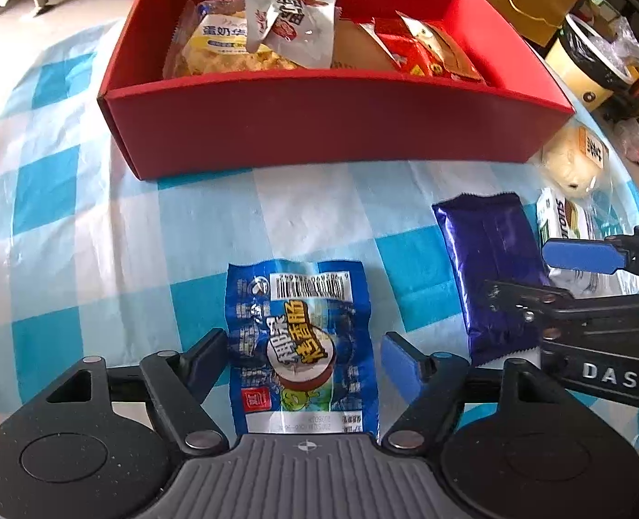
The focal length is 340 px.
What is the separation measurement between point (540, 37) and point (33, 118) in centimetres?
110.4

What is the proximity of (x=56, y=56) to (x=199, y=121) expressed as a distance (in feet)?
0.705

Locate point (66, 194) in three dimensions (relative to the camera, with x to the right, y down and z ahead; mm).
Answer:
(-155, -40, 167)

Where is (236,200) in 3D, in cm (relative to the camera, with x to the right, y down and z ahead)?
(-4.5, -3.2, 18.3)

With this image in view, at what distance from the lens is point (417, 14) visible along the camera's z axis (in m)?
0.269

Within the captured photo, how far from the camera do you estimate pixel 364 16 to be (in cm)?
26.4

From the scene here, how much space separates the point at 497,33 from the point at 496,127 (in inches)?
4.73

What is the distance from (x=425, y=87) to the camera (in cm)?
14.8

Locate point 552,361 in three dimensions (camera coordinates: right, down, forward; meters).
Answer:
(0.078, 0.034, 0.093)

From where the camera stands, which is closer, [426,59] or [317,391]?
[317,391]

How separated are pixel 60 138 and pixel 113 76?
10.5cm

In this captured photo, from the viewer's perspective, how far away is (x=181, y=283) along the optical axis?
0.537 ft

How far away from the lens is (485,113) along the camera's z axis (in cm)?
17.2

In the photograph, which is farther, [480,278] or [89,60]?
[89,60]

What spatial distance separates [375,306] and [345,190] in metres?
0.068

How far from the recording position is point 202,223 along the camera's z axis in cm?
17.5

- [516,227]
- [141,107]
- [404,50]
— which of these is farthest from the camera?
[404,50]

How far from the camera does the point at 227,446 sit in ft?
0.198

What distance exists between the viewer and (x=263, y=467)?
2.10 inches

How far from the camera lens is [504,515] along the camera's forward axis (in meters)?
0.037

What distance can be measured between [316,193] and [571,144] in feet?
0.691

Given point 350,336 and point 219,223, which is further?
point 219,223

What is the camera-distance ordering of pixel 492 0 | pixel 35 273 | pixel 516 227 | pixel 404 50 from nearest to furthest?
pixel 35 273
pixel 516 227
pixel 404 50
pixel 492 0
